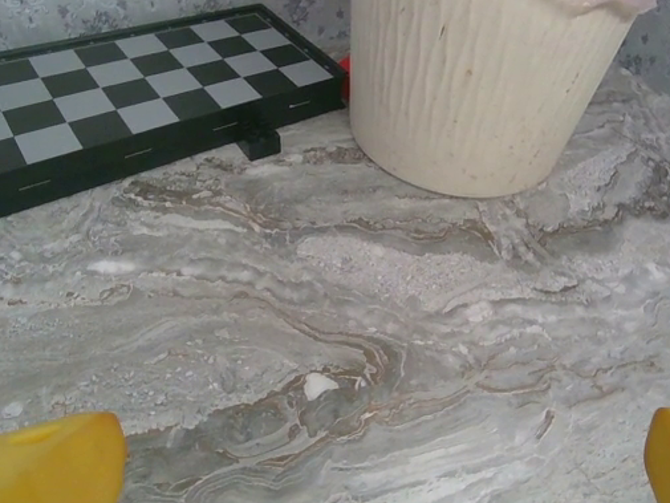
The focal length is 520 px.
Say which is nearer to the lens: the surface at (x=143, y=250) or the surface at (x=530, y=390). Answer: Of the surface at (x=143, y=250) and the surface at (x=530, y=390), nearest the camera position is the surface at (x=530, y=390).
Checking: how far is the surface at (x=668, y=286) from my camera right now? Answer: From the lens, the surface at (x=668, y=286) is about 40.9 centimeters away.
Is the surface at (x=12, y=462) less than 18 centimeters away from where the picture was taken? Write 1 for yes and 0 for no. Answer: 1
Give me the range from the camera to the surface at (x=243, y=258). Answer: From the lens, the surface at (x=243, y=258) is about 40.7 centimeters away.
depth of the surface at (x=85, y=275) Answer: The surface at (x=85, y=275) appears at a camera distance of 38.8 centimeters.
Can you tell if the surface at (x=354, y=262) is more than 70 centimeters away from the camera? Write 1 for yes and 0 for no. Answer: 0
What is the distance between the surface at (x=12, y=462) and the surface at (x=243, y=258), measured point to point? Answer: The surface at (x=243, y=258) lies at a distance from the surface at (x=12, y=462) of about 33.4 centimeters.
